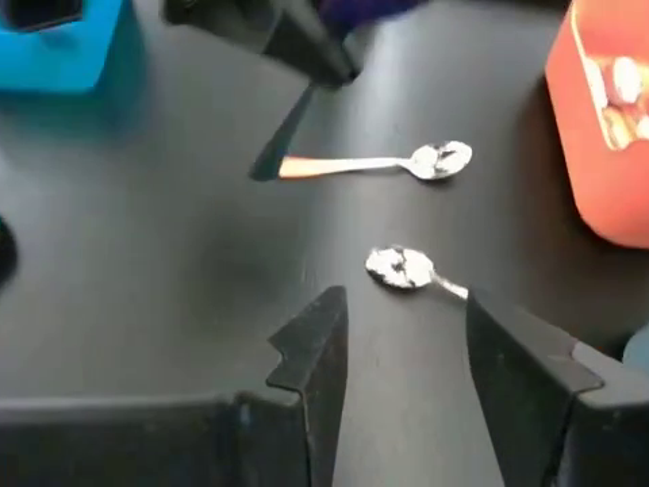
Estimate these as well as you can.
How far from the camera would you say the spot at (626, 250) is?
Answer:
36.1 cm
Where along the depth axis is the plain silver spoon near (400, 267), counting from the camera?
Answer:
33.6 cm
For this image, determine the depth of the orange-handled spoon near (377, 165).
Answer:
38.6 cm
